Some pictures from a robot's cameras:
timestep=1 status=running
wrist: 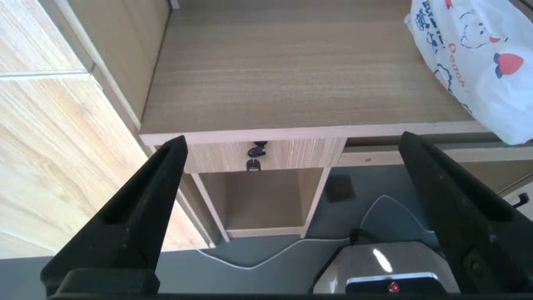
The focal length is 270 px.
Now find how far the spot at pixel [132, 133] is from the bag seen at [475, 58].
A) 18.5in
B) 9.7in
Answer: A
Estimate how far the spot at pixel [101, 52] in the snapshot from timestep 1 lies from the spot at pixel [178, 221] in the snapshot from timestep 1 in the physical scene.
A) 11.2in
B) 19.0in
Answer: B
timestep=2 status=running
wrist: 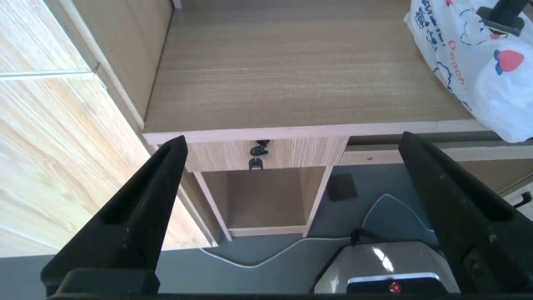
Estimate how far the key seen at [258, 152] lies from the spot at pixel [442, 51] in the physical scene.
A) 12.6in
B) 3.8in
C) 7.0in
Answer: A
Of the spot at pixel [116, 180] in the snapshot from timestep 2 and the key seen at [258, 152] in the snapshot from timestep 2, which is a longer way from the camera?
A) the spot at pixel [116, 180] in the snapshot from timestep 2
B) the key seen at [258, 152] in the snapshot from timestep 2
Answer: A
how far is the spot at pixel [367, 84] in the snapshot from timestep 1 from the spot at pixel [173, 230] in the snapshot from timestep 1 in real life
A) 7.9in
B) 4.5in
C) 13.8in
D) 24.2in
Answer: D
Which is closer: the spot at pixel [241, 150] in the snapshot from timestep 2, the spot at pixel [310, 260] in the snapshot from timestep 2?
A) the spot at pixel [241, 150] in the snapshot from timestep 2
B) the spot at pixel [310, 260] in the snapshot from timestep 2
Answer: A
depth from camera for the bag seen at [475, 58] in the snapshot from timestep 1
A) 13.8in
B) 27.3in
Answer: A
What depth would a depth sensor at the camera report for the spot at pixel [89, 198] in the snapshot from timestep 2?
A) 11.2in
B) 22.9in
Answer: B
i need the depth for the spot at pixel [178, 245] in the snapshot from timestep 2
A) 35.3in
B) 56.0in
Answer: A
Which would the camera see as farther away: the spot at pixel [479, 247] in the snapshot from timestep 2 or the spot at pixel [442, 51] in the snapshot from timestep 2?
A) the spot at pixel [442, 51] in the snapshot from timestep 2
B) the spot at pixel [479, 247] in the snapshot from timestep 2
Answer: A
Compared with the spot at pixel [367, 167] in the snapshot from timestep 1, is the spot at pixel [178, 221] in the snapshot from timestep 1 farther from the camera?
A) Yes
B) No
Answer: B
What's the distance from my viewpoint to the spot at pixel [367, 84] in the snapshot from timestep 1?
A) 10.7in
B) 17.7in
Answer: B
